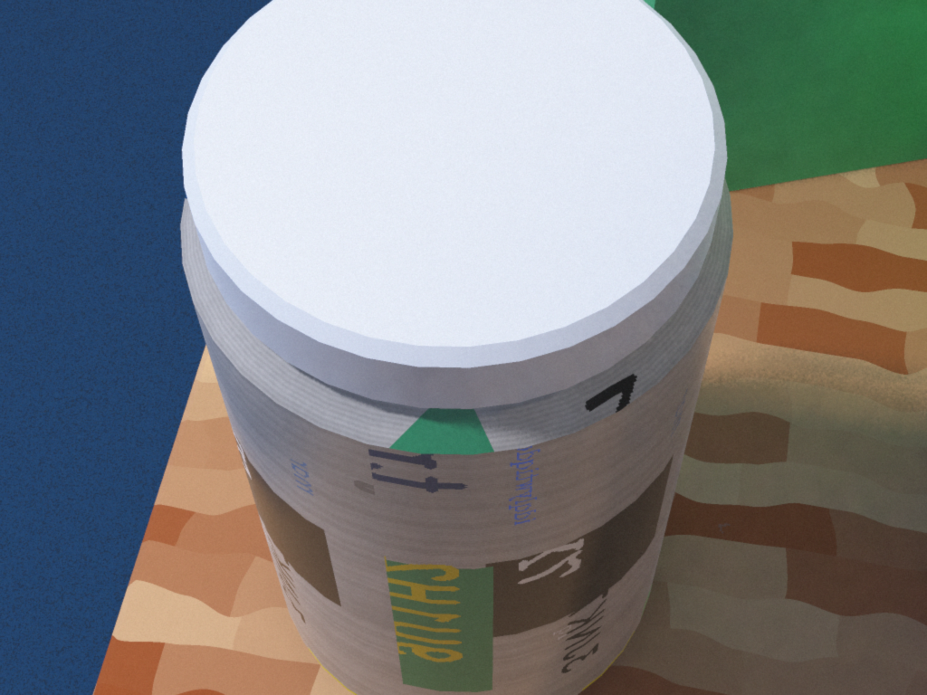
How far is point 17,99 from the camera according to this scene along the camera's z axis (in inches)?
50.00

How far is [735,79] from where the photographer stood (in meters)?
0.35

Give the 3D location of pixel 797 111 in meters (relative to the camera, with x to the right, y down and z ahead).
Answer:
(0.084, -0.059, 0.371)

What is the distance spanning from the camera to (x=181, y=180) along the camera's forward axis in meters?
1.22

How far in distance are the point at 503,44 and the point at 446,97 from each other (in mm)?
13

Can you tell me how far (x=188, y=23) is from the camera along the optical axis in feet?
4.31

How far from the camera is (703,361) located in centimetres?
23.5

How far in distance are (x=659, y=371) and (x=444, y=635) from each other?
80 millimetres

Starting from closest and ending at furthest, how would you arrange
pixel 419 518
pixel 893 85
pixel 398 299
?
1. pixel 398 299
2. pixel 419 518
3. pixel 893 85

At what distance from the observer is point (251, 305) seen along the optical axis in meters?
0.20

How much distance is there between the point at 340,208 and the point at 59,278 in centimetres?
101.4

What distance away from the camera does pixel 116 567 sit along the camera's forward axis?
104.0cm

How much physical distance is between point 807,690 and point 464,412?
15.4cm

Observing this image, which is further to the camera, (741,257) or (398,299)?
(741,257)

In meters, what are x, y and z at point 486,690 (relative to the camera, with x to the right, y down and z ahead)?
(0.005, 0.068, 0.293)

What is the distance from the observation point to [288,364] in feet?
0.69

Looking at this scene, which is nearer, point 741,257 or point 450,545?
point 450,545

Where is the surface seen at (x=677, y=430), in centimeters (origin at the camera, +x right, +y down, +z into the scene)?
(3.5, 1.4, 24.1)

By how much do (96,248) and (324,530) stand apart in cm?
98.7

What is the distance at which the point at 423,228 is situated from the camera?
0.663 feet

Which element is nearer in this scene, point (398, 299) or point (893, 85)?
point (398, 299)

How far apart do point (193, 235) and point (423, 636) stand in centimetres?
8.9

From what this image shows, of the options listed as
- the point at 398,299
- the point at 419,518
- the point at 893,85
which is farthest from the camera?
the point at 893,85
